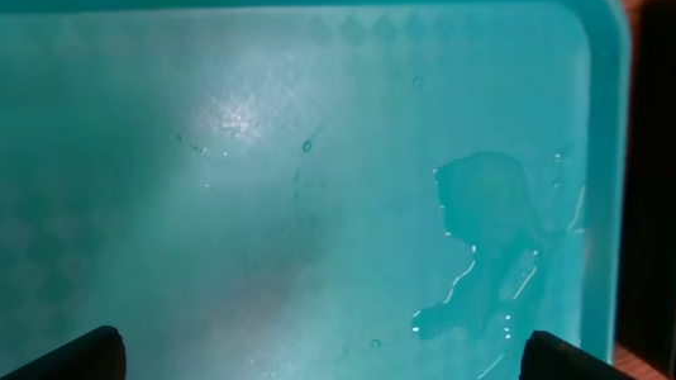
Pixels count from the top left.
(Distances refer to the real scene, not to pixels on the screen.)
> I'd like to know the distance between the spot at (538, 90) and the spot at (161, 283). Tell me briefly.
roughly 0.237 m
> what is distance of the spot at (256, 76) to the camera
Answer in a sentence.
It's about 0.191 m away.
> Estimate depth: the spot at (46, 329). Tell me briefly.
Close to 0.172 m.
> what depth is the spot at (161, 283) at
Tell me briefly.
Estimated at 0.187 m.
> What's the camera's distance to the spot at (538, 90)? Tell me briefly.
0.252 m or so.
> Are the camera and the spot at (275, 271) separated by more than 0.14 m? Return a boolean.
True
> How far is the spot at (310, 62) from me, looking through this camera? Tell me briefly.
Depth: 0.199 m.
> The spot at (12, 250) — depth? Tell me briefly.
Roughly 0.163 m.
